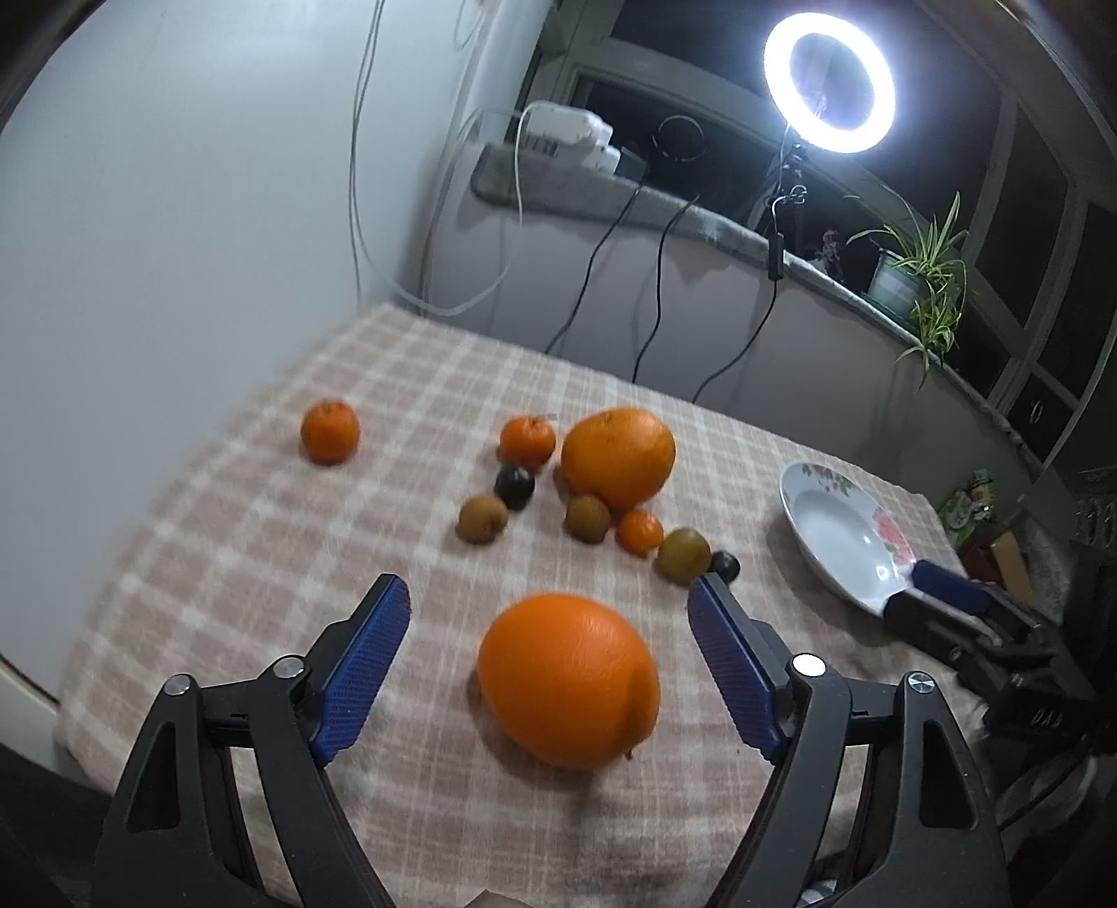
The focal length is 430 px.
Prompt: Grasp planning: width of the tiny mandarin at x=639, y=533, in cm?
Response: 2.9 centimeters wide.

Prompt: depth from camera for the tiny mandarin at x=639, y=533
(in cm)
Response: Around 25.2 centimeters.

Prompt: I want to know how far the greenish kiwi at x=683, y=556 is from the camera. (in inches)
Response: It's roughly 9.4 inches from the lens.

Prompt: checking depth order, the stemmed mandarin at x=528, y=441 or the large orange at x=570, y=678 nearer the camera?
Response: The large orange is closer to the camera.

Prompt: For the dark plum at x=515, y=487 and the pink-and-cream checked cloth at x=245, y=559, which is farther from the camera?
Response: My answer is the dark plum.

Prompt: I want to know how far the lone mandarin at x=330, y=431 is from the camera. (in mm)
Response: That's 231 millimeters.

